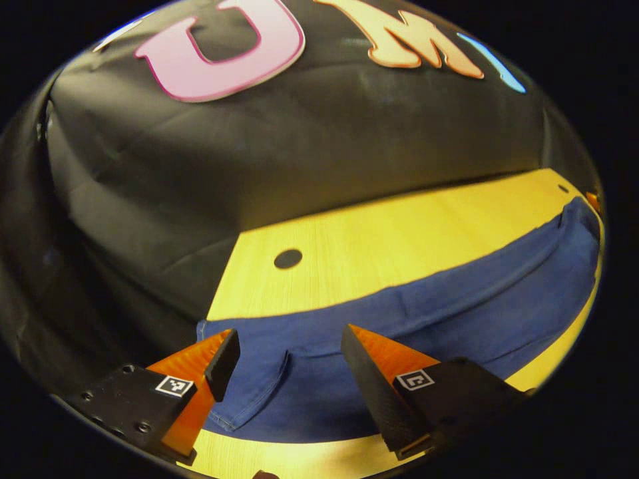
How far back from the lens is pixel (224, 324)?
about 28.5 cm

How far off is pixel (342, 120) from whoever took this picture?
about 33.7 cm

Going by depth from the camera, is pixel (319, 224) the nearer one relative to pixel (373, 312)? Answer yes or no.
no

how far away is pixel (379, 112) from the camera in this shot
about 32.8 cm

